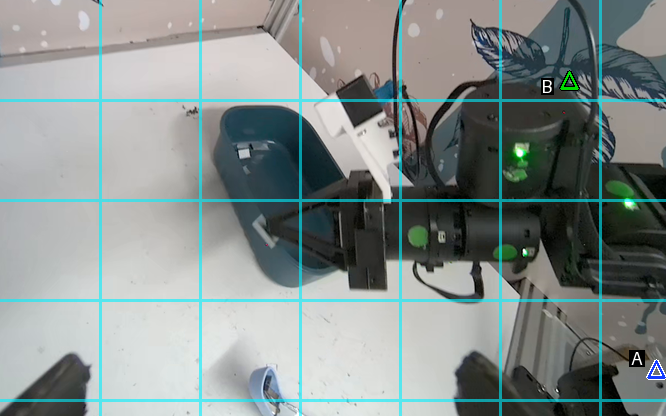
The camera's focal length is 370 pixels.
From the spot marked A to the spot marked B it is 377 millimetres.
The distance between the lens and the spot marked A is 450 millimetres.
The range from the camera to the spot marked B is 625 millimetres.
